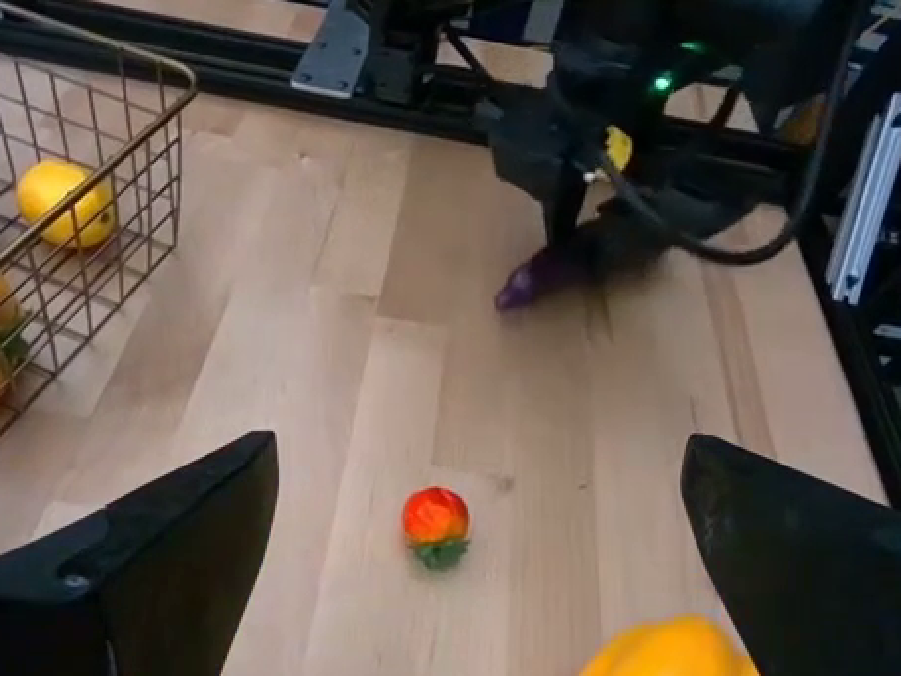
If a hook dragged the lemon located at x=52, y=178 horizontally until it reached the nearer side edge of the picture, would it move right or left? left
After the wrist spins the camera 360 degrees about its viewing axis, where does the lemon appear, left or right? left
